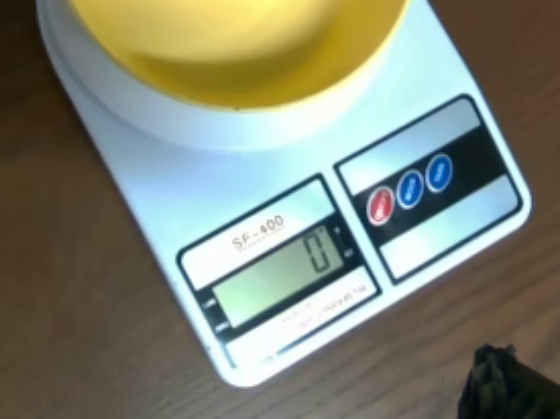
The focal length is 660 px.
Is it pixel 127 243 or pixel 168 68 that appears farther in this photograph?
pixel 127 243

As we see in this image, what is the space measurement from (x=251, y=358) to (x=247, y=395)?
0.077 ft

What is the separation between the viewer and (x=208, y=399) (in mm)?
275

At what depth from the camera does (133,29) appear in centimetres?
23.8

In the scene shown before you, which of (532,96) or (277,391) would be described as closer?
(277,391)

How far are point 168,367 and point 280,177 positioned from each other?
0.090 m

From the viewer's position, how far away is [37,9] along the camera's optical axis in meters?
0.265

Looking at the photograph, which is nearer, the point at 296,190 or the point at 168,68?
the point at 168,68

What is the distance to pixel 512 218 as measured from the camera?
0.964ft

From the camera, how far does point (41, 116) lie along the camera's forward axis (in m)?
0.268

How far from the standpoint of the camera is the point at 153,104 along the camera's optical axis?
211mm

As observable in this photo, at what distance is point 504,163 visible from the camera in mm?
292

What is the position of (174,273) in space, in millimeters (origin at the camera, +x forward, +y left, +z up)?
(255, 42, -25)

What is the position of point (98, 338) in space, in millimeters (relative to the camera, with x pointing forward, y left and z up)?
(266, 74, -53)

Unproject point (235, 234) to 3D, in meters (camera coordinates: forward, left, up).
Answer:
(0.261, 0.018, -0.010)

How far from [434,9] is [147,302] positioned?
186 millimetres

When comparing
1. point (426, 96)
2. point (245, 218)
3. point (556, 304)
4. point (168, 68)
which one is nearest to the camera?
point (168, 68)

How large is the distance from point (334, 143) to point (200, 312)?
0.086 metres

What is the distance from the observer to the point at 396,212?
28.0 centimetres

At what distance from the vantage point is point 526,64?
319mm

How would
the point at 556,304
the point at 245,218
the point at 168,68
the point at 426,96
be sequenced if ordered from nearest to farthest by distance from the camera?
the point at 168,68 < the point at 245,218 < the point at 426,96 < the point at 556,304

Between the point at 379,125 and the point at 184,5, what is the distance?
9.3 centimetres

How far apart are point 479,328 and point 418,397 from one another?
4.0 cm
